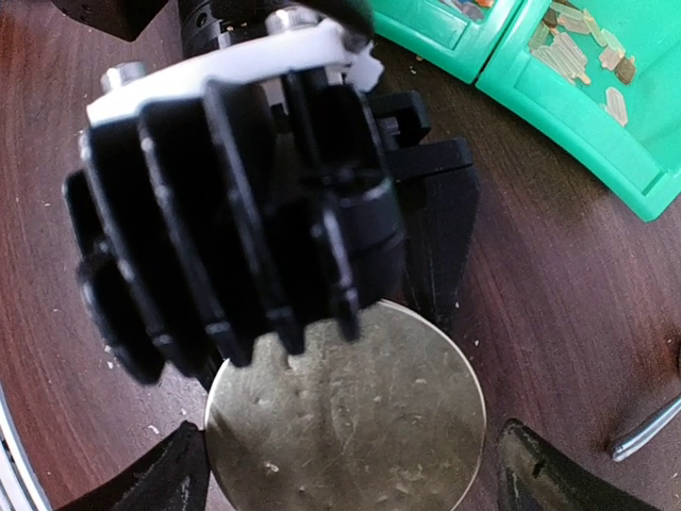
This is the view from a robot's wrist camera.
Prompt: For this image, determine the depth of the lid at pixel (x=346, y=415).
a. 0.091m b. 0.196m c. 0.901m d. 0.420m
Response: a

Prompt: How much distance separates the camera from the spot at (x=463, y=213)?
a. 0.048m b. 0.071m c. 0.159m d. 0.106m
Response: d

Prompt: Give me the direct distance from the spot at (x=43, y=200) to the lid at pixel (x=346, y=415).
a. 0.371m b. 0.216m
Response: b

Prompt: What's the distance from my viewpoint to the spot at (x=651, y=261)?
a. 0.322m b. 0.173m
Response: b

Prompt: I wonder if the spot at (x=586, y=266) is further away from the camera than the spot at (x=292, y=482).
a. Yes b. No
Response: a

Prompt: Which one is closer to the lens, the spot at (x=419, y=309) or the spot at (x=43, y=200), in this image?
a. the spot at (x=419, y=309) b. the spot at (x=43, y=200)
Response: a

